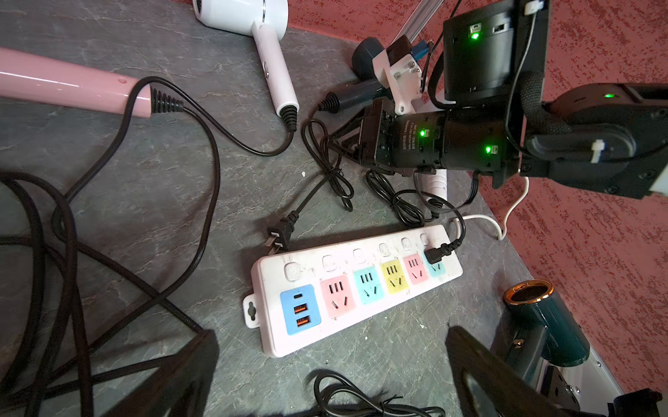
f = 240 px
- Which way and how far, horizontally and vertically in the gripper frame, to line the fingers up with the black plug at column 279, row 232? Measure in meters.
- Left: 0.06 m, down: 0.05 m.
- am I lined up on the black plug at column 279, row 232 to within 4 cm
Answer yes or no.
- No.
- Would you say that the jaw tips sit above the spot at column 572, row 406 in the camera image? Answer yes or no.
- Yes.
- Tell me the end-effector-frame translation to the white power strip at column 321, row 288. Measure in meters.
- Left: 0.01 m, down: 0.08 m, forward: 0.11 m.
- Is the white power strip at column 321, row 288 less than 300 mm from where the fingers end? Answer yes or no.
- Yes.
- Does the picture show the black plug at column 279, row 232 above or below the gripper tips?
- Above.
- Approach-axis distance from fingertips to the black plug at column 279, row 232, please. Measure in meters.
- About 0.15 m.
